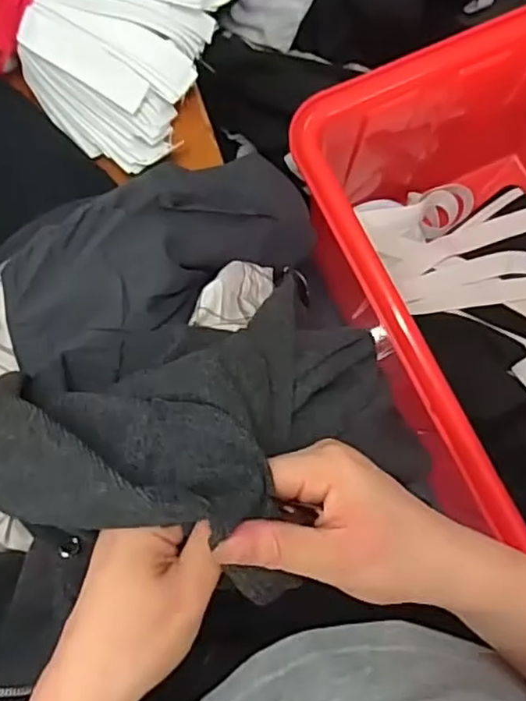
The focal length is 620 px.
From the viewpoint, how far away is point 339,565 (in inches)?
11.63

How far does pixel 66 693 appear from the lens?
0.911 feet

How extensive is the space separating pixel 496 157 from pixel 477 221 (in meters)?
0.196

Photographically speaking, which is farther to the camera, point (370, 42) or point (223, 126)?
point (223, 126)

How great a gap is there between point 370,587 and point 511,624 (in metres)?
0.079

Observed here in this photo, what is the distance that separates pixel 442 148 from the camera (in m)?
1.137

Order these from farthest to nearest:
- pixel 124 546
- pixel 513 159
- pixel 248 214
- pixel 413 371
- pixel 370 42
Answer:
pixel 513 159 → pixel 370 42 → pixel 413 371 → pixel 248 214 → pixel 124 546

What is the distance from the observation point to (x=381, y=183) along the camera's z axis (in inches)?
39.05

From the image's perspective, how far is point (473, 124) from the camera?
108.6cm

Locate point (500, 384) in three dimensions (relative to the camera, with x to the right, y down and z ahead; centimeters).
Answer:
(33.4, 4.5, 90.6)

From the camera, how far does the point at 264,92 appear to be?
891 millimetres

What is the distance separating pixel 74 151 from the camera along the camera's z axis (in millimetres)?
573

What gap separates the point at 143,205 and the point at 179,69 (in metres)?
0.218

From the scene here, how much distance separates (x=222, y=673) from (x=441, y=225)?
813 millimetres

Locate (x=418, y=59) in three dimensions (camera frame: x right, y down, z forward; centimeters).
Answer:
(18.1, -33.8, 70.1)

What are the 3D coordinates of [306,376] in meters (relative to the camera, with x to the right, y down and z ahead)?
(0.027, 0.016, 0.406)

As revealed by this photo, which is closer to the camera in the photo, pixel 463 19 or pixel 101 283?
pixel 101 283

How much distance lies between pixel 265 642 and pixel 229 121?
2.455 feet

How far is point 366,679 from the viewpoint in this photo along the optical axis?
1.146 ft

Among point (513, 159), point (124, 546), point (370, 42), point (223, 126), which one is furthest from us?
point (513, 159)

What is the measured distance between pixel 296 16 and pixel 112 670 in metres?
0.827

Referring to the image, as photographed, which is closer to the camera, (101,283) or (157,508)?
(157,508)

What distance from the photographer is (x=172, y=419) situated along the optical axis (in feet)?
0.968
